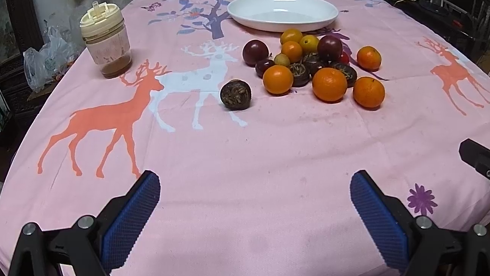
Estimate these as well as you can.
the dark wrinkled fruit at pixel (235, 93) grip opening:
1.5in
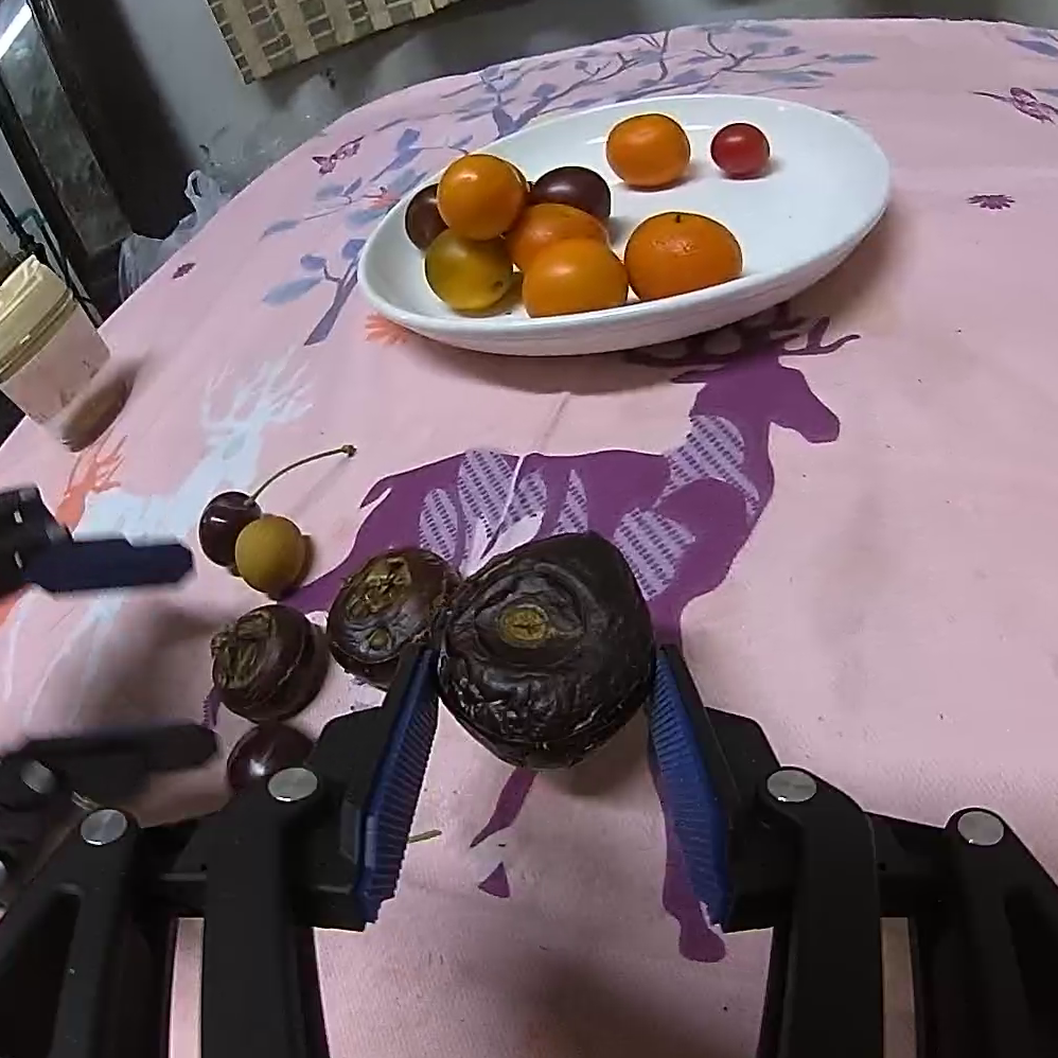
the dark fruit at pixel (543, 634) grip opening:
1.6in
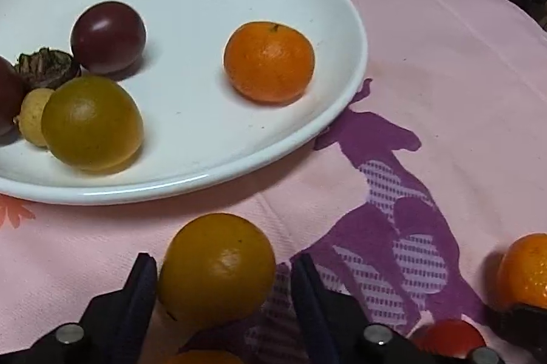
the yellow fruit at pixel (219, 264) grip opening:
1.4in
